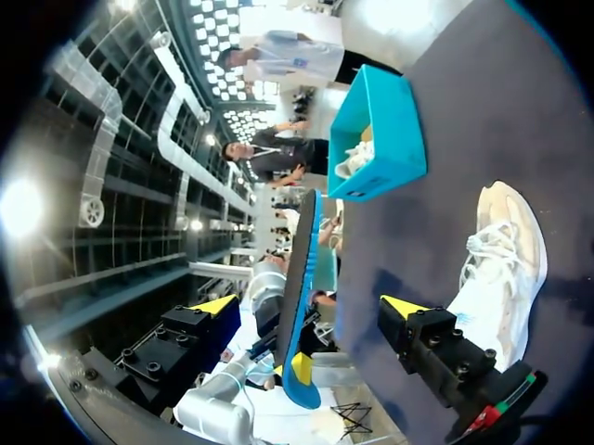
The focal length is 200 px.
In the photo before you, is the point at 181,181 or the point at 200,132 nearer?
the point at 181,181

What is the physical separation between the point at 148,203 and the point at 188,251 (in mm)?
2398

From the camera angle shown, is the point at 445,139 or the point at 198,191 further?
the point at 198,191

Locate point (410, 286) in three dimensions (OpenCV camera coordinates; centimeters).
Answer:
(23.4, 13.5, 39.8)

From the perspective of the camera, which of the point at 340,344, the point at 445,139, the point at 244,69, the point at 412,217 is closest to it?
the point at 445,139

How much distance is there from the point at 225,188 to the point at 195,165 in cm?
184.0

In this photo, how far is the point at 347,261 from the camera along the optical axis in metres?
0.836

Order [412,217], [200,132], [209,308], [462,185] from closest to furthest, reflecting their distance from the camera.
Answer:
[209,308] < [462,185] < [412,217] < [200,132]

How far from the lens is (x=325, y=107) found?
4420 millimetres

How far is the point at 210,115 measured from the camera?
5.581m

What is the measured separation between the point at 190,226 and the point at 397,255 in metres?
6.835

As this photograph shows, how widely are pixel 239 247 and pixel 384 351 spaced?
7.365 metres

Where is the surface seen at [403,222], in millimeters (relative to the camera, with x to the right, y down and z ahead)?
(236, -13, 455)

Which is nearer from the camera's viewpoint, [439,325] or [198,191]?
[439,325]

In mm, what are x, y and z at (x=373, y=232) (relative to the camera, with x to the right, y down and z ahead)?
(208, 14, 615)

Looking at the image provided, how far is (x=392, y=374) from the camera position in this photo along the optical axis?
1.240 feet

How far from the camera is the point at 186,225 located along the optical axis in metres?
5.442

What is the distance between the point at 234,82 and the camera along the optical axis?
4.553 meters

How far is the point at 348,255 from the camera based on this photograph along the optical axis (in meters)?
0.831

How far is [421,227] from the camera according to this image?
38.0 centimetres

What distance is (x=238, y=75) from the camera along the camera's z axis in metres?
4.264

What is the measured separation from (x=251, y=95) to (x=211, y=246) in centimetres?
568.4

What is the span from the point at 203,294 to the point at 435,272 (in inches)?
300.25
